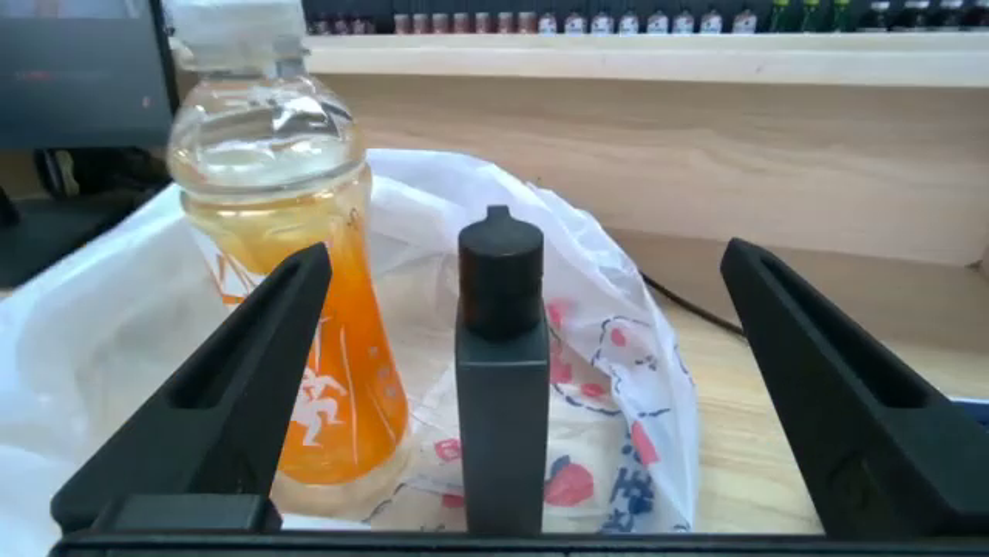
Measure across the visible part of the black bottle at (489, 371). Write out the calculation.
True size ≈ 3.1 cm
Edge pixels: (456, 371), (547, 371)
Apparent size = 547 - 456 = 91 px
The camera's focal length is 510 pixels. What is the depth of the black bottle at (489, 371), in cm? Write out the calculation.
Depth = focal length * true size / apparent size = 510 * 3.1 / 91 = 17.4 cm
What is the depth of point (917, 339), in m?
0.342
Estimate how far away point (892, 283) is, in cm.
40.0
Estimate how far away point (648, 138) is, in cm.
44.3
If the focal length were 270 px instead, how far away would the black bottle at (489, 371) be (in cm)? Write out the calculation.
Depth = focal length * true size / apparent size = 270 * 3.1 / 91 = 9.2 cm
